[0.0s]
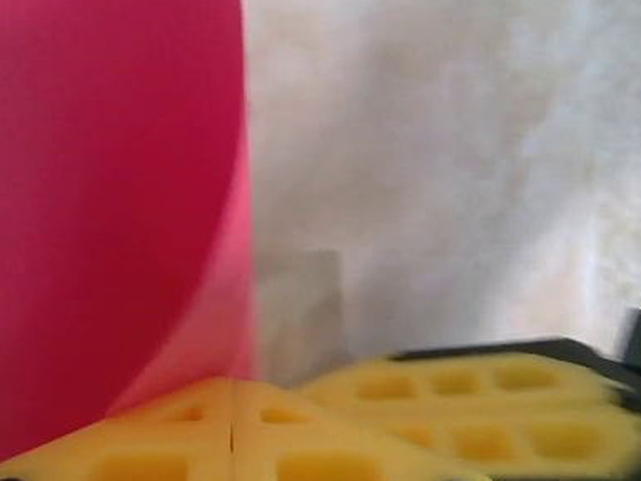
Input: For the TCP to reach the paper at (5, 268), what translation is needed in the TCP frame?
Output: Left 1 inch, up 1 inch and back 0 inches
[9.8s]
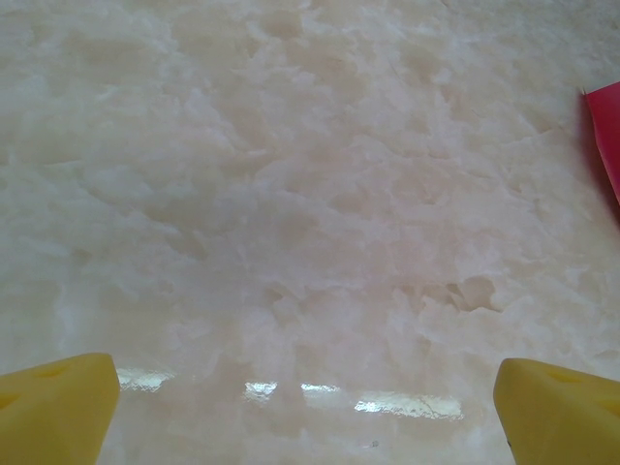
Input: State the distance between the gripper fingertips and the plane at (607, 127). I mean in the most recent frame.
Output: Approximately 16 inches
